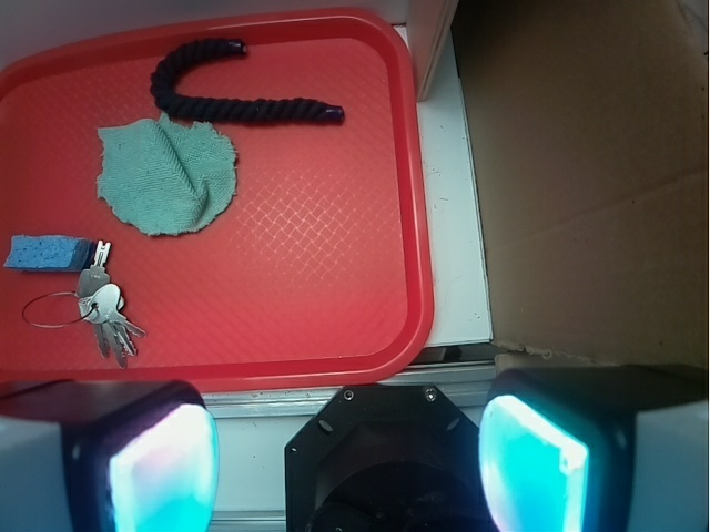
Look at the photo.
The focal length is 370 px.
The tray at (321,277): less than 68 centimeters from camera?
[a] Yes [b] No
a
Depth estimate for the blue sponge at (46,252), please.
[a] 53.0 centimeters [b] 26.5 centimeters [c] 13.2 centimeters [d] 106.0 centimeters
b
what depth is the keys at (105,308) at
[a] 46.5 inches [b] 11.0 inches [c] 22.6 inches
b
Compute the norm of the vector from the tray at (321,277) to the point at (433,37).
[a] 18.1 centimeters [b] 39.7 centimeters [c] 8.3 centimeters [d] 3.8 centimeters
a
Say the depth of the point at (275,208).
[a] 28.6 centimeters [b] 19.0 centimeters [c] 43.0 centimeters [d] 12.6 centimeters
a
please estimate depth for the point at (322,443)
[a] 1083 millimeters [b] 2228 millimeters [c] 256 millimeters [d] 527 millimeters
c
